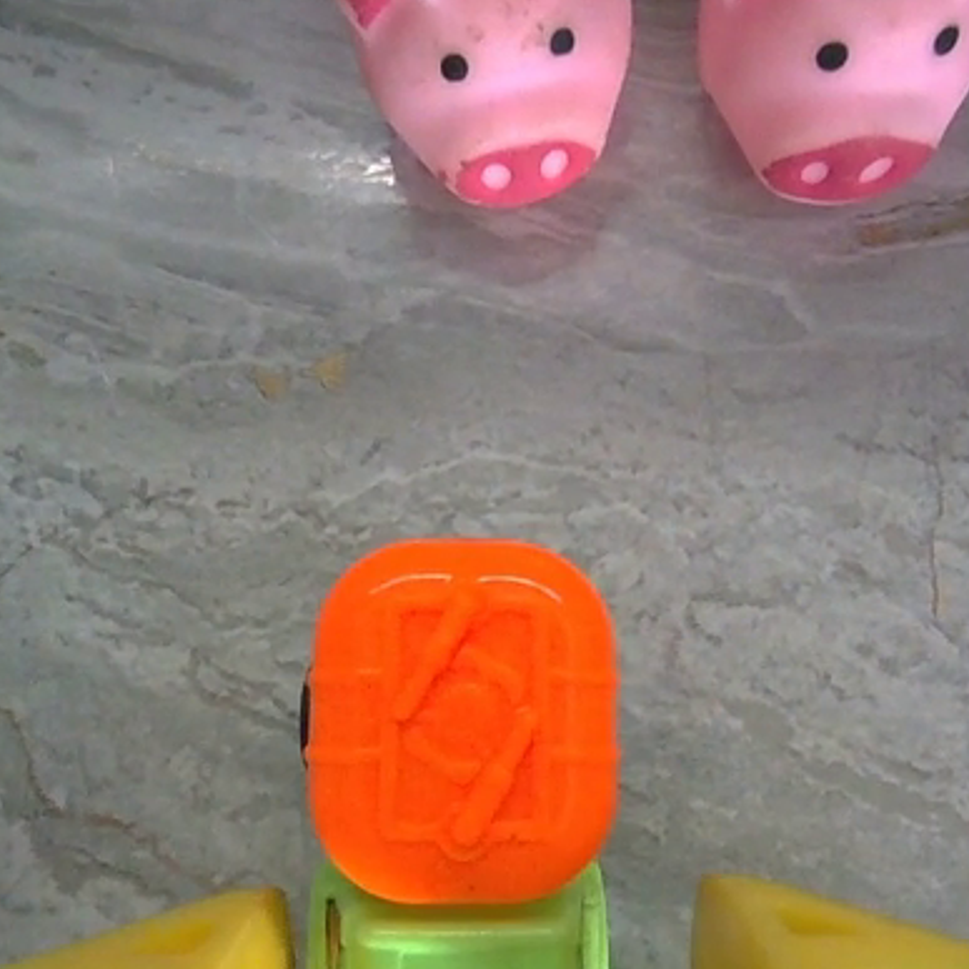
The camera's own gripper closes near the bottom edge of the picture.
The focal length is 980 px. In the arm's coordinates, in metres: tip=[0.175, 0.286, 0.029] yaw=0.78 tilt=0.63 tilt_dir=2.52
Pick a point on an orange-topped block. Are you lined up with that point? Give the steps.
Orange-topped block: pixel (461, 752)
Going straight down, the gripper lands at: (495, 929)
Error right in the image ≈ 0.000 m
Error up in the image ≈ 0.017 m
Image right, in the arm's axes = (cos(yaw), sin(yaw)) = (cos(0.78), sin(0.78)) = (0.711, 0.703)
Image up, in the arm's axes = (-sin(yaw), cos(yaw)) = (-0.703, 0.711)
Move = error right × image right + error up × image up = 0.000 × (0.711, 0.703) + 0.017 × (-0.703, 0.711) = (-0.012, 0.012) m
Goal = tip + move = (0.175, 0.286) + (-0.012, 0.012) = (0.163, 0.298) m
Distance to move = √((-0.012)² + 0.012²) = 0.017 m
Lined up (within 0.02 m)? 0.017 < 0.02, so yes
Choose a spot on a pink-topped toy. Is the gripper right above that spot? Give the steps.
Pink-topped toy: pixel (494, 58)
Going straight down, the gripper lands at: (495, 929)
Error right in the image ≈ 0.002 m
Error up in the image ≈ 0.086 m
Image right, in the arm's axes = (cos(yaw), sin(yaw)) = (cos(0.78), sin(0.78)) = (0.711, 0.703)
Image up, in the arm's axes = (-sin(yaw), cos(yaw)) = (-0.703, 0.711)
Move = error right × image right + error up × image up = 0.002 × (0.711, 0.703) + 0.086 × (-0.703, 0.711) = (-0.059, 0.063) m
Goal = tip + move = (0.175, 0.286) + (-0.059, 0.063) = (0.116, 0.349) m
Distance to move = √((-0.059)² + 0.063²) = 0.086 m
Lined up (within 0.02 m)? 0.086 ≥ 0.02, so no
